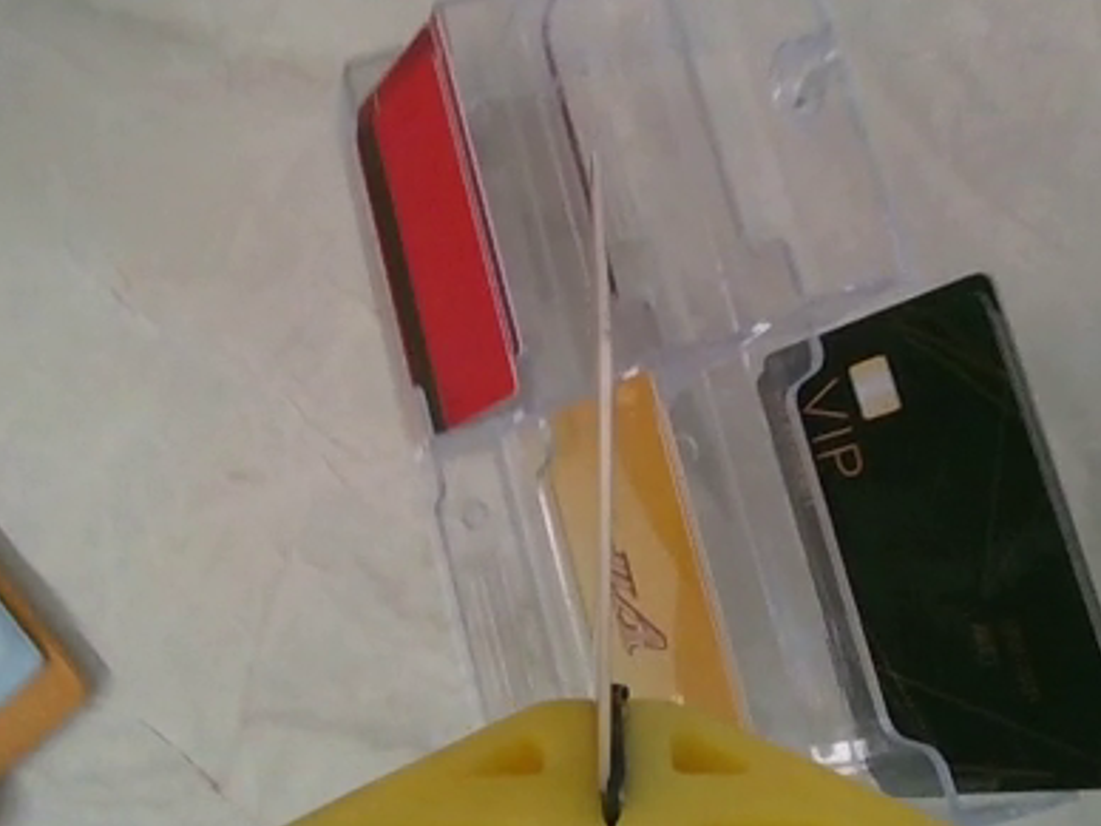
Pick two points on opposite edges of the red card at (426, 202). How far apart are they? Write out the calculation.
Actual span ≈ 9.2 cm
Edge pixels: (393, 62), (479, 418)
Span in pixels = √((479 − 393)² + (418 − 62)²) = 366 px
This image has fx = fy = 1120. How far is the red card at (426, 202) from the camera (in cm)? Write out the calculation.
Depth = focal length × actual span / span in pixels = 1120 × 9.2 / 366 = 28.2 cm
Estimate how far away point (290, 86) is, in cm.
31.2
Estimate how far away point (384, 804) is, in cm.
7.2
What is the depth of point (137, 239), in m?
0.298
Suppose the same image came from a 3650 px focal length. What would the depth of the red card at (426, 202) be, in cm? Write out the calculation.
Depth = focal length × actual span / span in pixels = 3650 × 9.2 / 366 = 91.7 cm
